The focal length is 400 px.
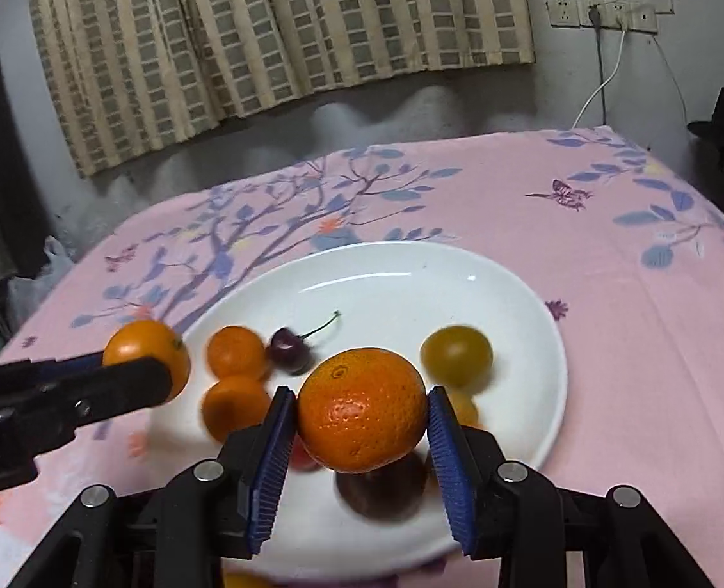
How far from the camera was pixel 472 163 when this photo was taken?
488mm

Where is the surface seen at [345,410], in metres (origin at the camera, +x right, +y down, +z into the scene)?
(-0.005, 0.033, 0.108)

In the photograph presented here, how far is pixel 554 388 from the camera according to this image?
173 millimetres

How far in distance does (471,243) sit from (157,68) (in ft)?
3.091

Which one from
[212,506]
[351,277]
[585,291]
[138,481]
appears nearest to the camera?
[212,506]

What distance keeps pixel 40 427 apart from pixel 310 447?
84 millimetres

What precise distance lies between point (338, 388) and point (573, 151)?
50.3 cm

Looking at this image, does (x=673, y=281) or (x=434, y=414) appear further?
(x=673, y=281)

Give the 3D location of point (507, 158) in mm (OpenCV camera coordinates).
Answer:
(193, -180, 477)

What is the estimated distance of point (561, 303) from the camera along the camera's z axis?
9.92 inches

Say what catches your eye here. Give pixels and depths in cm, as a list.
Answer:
- yellow-green round fruit (456, 354): 20.1 cm
- plate (488, 271): 26.1 cm
- pink floral tablecloth (680, 342): 18.7 cm
- dark cherry (290, 347): 24.9 cm
- dimpled mandarin (363, 408): 10.8 cm

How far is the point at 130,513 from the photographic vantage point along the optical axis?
6.5 cm

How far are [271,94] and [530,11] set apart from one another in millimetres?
687

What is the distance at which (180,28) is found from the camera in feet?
2.299

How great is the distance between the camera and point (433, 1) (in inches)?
25.51

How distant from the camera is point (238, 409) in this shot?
0.650 feet

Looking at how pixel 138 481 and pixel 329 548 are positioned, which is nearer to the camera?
pixel 329 548

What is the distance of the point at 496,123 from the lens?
3.037ft
